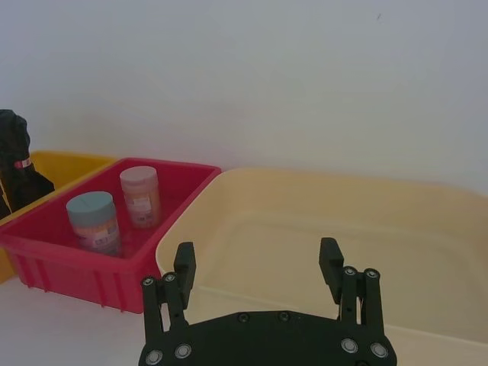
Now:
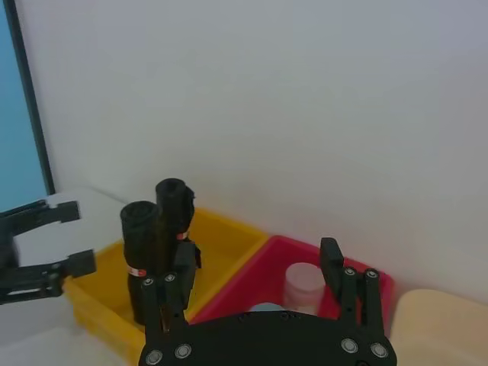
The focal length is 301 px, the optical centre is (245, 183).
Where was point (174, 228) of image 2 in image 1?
[9, 156]
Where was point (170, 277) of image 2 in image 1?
on the gripper
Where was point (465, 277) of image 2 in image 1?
[268, 151]
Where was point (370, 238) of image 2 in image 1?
[199, 139]
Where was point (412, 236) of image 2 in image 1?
[226, 128]
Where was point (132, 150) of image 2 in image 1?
out of view
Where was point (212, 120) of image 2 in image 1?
[44, 59]
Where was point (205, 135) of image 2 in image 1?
[42, 76]
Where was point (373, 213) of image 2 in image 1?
[195, 116]
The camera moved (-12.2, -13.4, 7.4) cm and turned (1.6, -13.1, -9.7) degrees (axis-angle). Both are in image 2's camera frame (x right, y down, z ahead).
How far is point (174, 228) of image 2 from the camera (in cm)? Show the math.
Match in image 1: (9, 156)
Lens distortion: small
Corrected for the turn = (9, 156) rotated by (-1.6, 13.1, 9.7) degrees = (111, 139)
Parallax in y = 139 - 228 = -89 px
Pixels from centre = 139 - 183 = -44 px
Depth = (focal length * move down - pixels from centre * move ahead) / parallax = (301 * (-13.4) - (-44) * 7.4) / (-89) = (-4033.4 - (-325.6)) / (-89) = -3707.8 / (-89) = 41.7 cm
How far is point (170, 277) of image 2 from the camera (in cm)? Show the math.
Match in image 1: it moves with the camera, so can't triangulate
Depth: about 14.6 cm
